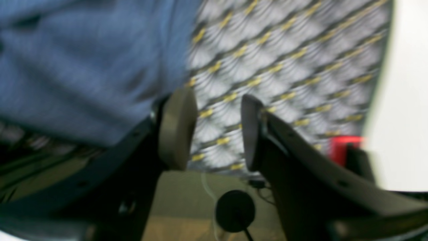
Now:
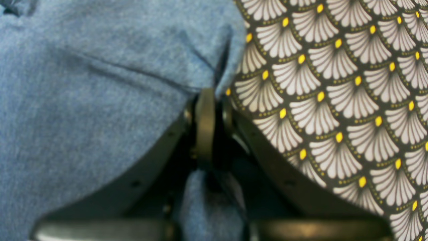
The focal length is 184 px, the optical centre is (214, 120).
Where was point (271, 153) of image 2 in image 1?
on the gripper
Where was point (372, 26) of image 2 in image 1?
out of view
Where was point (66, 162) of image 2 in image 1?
out of view
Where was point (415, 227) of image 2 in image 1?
out of view
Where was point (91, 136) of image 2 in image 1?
out of view
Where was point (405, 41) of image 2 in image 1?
out of view
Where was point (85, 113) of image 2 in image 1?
out of view
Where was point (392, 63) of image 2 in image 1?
out of view
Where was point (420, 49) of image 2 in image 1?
out of view
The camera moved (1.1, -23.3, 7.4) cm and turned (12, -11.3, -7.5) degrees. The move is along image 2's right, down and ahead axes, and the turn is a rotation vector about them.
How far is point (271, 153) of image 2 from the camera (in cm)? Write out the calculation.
Match in image 1: it moves with the camera, so can't triangulate
Estimated depth ≈ 7.1 cm
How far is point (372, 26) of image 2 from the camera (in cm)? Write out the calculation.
Match in image 1: out of view, so can't triangulate
Estimated depth ≈ 12.7 cm
